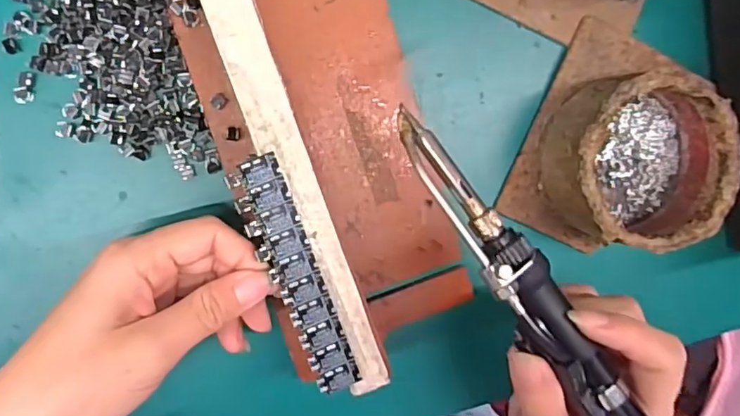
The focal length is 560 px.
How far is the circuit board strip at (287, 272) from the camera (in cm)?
24.2
